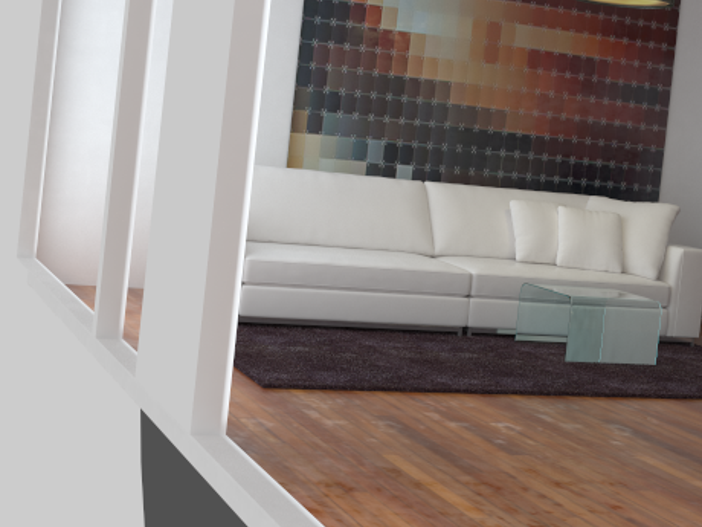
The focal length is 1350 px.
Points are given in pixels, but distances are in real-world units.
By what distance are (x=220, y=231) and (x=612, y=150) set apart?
5.86m

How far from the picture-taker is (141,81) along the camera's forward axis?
5.35 meters

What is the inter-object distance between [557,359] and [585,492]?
2.60m

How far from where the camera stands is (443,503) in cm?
414

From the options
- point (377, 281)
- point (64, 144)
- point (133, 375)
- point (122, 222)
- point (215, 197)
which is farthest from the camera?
point (64, 144)

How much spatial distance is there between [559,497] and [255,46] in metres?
1.72

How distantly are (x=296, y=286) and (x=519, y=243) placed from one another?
1.58 m

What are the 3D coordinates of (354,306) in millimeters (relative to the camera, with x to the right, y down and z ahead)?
(22, 224, 7238)

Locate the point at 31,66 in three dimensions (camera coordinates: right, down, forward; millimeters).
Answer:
(-2208, -1364, 9382)

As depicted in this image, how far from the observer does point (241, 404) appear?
5.27 meters

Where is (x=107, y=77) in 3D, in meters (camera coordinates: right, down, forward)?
(-1.45, -1.11, 8.06)

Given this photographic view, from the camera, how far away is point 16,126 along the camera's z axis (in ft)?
30.7

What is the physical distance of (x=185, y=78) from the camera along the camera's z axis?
4338 millimetres

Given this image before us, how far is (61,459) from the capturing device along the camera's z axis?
29.4 feet

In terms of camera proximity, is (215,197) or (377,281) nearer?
(215,197)

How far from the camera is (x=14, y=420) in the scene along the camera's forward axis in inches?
351

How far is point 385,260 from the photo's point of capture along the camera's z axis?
736cm

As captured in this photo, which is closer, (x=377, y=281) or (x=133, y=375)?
(x=133, y=375)

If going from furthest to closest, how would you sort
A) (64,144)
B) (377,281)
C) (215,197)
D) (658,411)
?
(64,144) > (377,281) > (658,411) > (215,197)

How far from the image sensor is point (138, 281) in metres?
8.29

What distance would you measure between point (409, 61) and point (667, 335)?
7.86 ft

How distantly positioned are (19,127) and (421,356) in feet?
13.2
